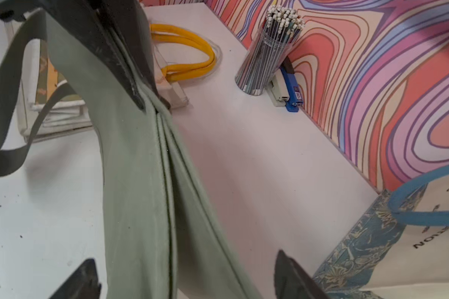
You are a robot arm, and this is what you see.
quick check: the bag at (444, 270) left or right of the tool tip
right
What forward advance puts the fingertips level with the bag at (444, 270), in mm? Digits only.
115
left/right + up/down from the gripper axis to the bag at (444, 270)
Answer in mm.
right: 263 and down: 155
